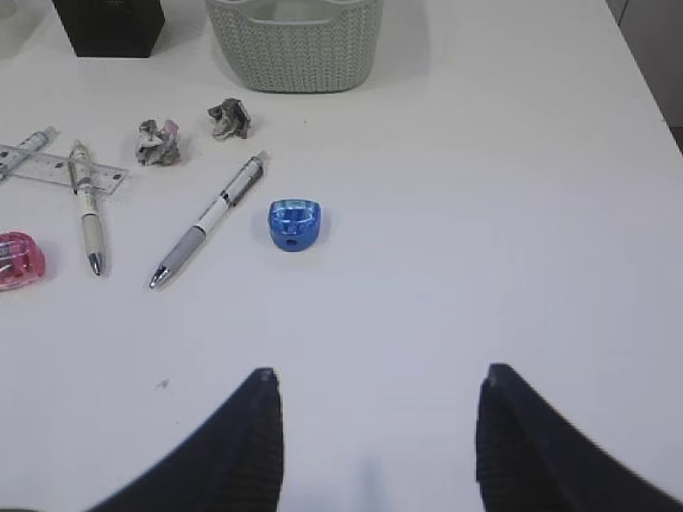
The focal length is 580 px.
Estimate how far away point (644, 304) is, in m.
0.398
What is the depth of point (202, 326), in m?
0.385
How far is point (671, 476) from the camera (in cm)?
32.8
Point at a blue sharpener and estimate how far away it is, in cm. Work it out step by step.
Pixel: (295, 225)
Edge pixels: (294, 198), (294, 252)
Size in pixels = 252 - 198 = 54 px
Physical size ~ 4.1 cm
Distance = focal length * physical size / size in pixels = 580 * 4.1 / 54 = 44.0 cm
